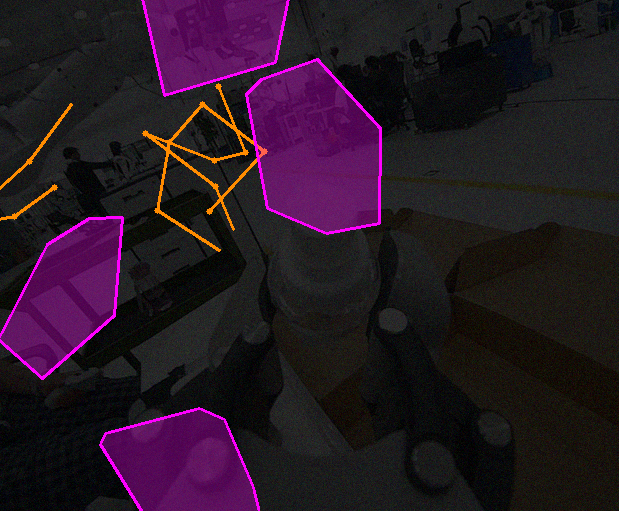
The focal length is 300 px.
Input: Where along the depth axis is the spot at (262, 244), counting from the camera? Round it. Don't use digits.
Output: two hundred sixty-eight centimetres
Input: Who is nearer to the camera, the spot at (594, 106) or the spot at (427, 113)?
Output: the spot at (594, 106)
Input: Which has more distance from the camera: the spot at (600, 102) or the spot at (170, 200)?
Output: the spot at (600, 102)
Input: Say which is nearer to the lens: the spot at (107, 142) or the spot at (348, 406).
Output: the spot at (348, 406)
